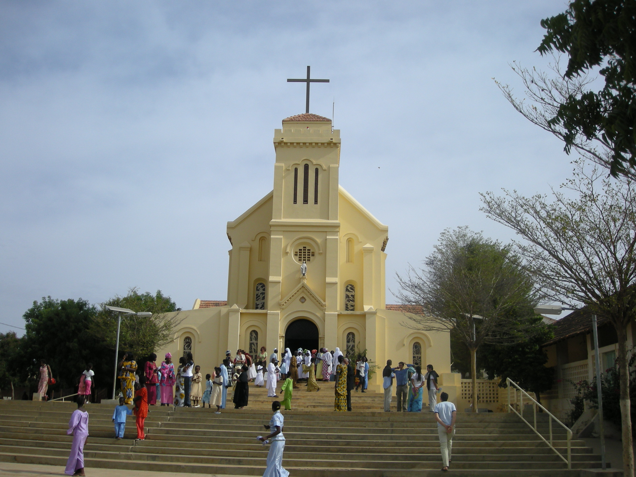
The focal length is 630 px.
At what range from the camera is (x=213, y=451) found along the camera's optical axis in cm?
1503

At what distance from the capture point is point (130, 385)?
1548 cm

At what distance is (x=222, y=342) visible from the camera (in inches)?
1211

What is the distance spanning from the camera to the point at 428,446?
51.6ft

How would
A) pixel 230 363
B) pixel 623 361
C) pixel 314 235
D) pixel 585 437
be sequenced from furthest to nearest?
pixel 314 235
pixel 230 363
pixel 585 437
pixel 623 361

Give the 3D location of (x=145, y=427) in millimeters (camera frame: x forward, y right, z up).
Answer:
(16500, -4539, -4952)

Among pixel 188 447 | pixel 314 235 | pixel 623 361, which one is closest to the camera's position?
pixel 623 361

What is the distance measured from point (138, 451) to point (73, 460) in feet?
9.65

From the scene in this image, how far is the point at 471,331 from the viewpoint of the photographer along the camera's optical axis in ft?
72.0

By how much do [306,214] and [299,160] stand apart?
305 centimetres

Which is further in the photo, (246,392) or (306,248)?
(306,248)

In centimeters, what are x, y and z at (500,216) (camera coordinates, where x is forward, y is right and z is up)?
(1534, 444, 53)

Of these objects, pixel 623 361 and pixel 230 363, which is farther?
pixel 230 363

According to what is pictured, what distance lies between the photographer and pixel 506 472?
46.7 feet

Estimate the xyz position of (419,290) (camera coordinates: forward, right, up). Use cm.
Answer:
(2988, 482, -246)

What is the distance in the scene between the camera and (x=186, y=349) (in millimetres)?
31125

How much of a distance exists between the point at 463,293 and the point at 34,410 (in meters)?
14.7

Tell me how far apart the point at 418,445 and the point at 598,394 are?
4.46 metres

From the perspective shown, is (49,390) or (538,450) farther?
(49,390)

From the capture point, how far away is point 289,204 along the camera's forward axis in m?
32.7

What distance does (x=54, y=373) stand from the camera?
35.8 metres

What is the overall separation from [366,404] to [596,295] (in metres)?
11.5

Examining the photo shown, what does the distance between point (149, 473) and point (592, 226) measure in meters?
11.0
